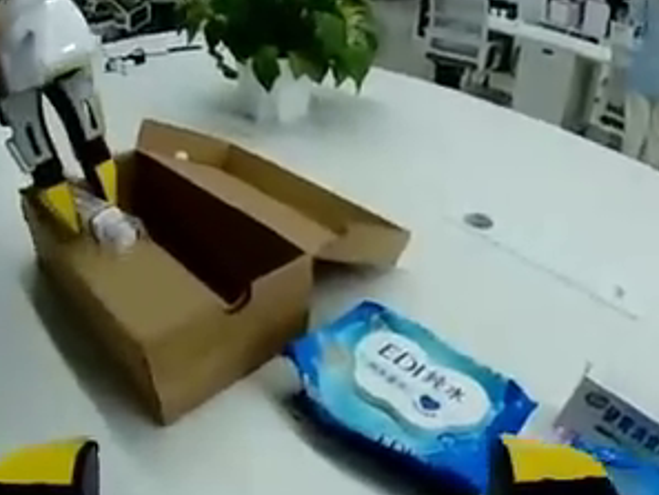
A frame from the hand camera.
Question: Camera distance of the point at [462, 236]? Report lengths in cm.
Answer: 57.3

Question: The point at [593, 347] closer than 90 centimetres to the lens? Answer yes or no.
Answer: yes

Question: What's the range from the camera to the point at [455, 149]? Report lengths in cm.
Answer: 80.9

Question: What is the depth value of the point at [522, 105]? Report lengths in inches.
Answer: 119.2

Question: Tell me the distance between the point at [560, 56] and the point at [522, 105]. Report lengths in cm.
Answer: 47.1

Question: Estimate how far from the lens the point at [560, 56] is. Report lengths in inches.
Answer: 105.5

